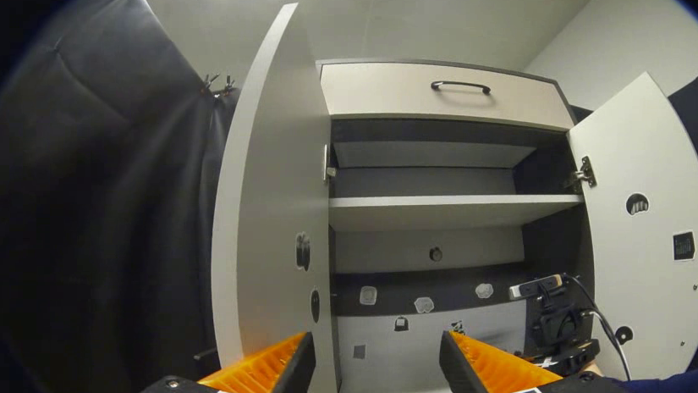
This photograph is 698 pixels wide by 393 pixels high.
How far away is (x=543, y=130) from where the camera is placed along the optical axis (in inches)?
16.06

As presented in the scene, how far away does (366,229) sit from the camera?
1.808 feet

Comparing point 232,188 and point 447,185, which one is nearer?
point 232,188

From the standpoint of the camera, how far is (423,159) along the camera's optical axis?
1.975 ft

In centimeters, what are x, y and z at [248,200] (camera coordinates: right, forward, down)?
(-5.2, 13.3, 0.2)

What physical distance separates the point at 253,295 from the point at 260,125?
106mm

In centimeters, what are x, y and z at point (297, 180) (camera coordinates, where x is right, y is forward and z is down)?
(-4.4, 22.6, -1.5)

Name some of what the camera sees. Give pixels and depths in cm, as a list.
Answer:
- shoe cabinet [442, 96]: 42.8 cm

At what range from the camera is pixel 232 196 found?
0.124 meters

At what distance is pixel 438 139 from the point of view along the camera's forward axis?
1.599 feet

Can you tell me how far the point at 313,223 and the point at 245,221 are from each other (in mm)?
144

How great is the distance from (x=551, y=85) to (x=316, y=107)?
1.708ft

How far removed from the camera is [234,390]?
0.073m

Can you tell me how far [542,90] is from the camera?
0.426 m

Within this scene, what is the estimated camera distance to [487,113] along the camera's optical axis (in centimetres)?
40.8

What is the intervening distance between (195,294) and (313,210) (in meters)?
0.600

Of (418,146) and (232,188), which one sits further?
(418,146)

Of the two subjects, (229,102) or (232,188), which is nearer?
(232,188)
